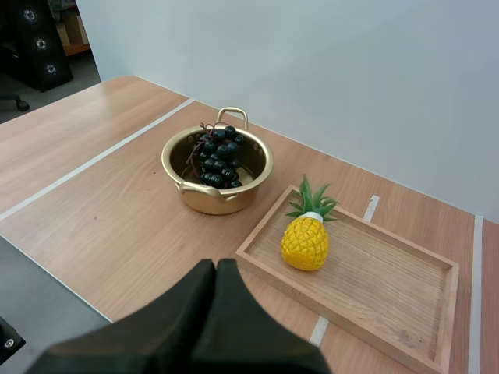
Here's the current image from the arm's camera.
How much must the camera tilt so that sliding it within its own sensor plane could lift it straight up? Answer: Roughly 44 deg
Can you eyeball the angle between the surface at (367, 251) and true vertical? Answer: Roughly 89 deg
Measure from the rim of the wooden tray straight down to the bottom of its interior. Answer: Roughly 16 mm
